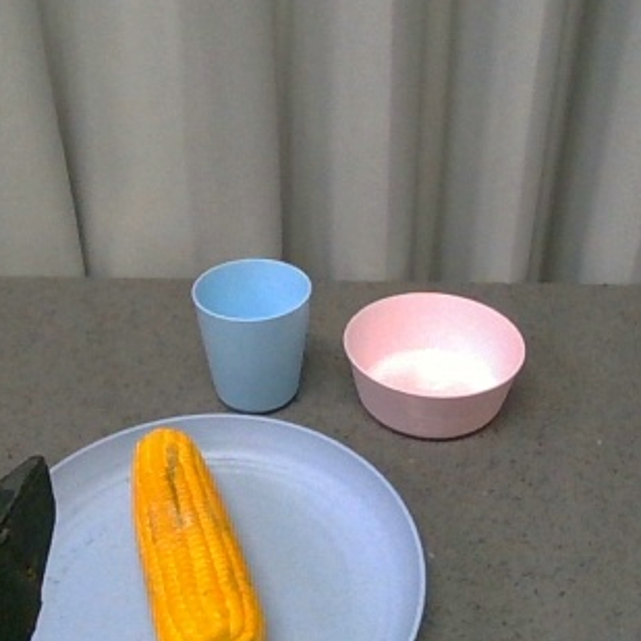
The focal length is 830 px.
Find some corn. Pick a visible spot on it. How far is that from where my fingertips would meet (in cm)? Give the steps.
Where the fingertips would meet: at (374, 478), depth ≈ 10.0 cm
Corn: at (196, 573), depth ≈ 37.7 cm
Ahead = object depth − fingertip depth = 37.7 − 10.0 = 27.7 cm
Right of the fingertips ≈ -6.0 cm
Down from the fingertips ≈ 10.6 cm
Straight-line distance = √(ahead² + right² + down²) = √(27.7² + (-6.0)² + 10.6²) = 30.3 cm
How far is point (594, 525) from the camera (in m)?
0.470
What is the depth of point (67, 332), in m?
0.650
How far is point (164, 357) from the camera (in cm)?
61.8
